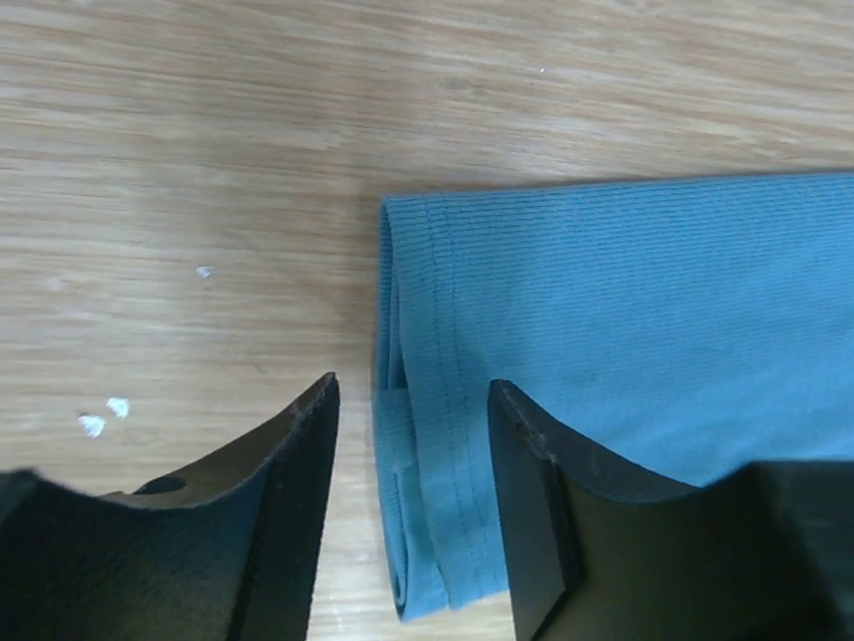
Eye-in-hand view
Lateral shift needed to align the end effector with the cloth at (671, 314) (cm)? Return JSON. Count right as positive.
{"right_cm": 8}
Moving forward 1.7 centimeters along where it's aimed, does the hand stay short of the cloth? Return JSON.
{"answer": true}
